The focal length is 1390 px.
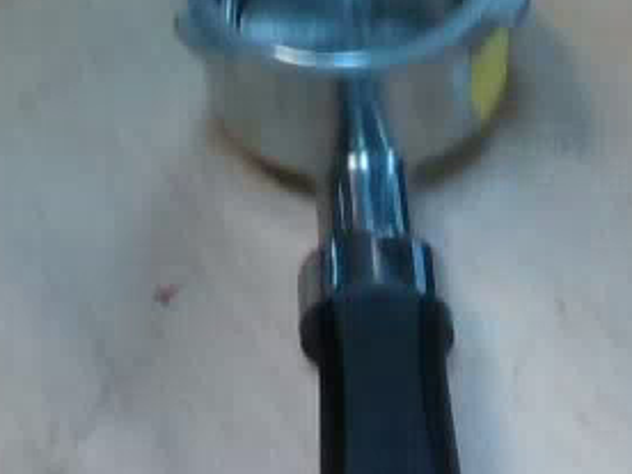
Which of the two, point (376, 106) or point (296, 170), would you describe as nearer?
point (376, 106)

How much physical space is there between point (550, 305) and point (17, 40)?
0.122 metres

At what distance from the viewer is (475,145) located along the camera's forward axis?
0.272 metres

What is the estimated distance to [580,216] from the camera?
0.264 meters

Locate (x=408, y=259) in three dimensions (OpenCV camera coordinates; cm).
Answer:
(1.5, 0.4, 23.3)

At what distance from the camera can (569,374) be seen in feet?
0.814

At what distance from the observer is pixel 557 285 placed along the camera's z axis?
257mm

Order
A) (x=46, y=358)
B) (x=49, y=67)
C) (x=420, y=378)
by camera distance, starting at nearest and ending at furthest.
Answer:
(x=420, y=378) → (x=46, y=358) → (x=49, y=67)

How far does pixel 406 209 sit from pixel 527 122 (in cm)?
4.4

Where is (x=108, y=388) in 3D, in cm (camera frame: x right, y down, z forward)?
(-3.7, 2.7, 24.9)

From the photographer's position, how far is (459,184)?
268 millimetres

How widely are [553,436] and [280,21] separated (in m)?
0.091

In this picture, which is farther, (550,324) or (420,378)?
(550,324)

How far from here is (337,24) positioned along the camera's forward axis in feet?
0.863

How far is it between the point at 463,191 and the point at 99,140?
72mm

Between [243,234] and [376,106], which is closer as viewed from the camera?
[376,106]

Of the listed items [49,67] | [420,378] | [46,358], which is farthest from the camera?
[49,67]

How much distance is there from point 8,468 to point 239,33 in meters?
0.084

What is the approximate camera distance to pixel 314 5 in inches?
10.46

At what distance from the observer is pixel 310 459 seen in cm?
24.1

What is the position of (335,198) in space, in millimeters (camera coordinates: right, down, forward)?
(3, -7, 244)

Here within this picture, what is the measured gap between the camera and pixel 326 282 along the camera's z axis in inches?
9.14
